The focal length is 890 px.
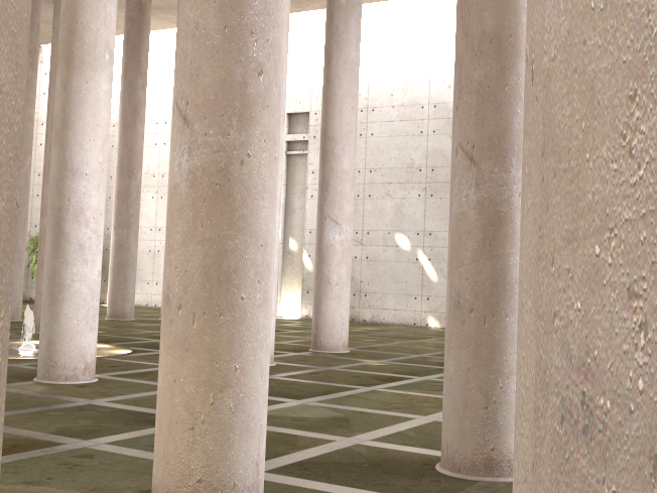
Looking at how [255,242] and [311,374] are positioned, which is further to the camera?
[311,374]

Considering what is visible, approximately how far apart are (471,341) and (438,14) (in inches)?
918

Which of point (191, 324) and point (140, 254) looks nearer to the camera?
point (191, 324)

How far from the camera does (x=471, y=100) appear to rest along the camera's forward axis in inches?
310

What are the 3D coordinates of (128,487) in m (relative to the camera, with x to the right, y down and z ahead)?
(-1.54, 1.86, 7.04)

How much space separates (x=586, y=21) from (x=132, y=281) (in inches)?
1045

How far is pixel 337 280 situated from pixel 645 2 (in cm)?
1759

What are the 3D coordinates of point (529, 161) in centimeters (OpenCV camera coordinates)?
(42, -18, 185)

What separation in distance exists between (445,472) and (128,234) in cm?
2077

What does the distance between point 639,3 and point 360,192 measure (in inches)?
1143

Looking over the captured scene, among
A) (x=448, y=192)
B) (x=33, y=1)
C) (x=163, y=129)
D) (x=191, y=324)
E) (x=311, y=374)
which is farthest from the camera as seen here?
(x=163, y=129)

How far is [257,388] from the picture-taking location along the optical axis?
21.0 feet

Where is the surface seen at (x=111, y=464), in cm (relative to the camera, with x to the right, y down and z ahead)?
(-186, 186, 783)

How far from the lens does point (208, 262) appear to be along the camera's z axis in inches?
246

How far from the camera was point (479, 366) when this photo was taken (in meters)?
7.71

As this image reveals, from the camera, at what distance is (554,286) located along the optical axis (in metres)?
1.72

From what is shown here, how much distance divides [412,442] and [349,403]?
259 centimetres

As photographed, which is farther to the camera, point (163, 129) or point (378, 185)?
point (163, 129)

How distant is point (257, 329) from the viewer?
6.39 meters

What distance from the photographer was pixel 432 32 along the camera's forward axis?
29391 mm

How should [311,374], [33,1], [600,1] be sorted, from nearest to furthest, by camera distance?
1. [600,1]
2. [311,374]
3. [33,1]

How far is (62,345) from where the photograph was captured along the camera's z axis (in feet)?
42.0

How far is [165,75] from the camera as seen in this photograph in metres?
35.5
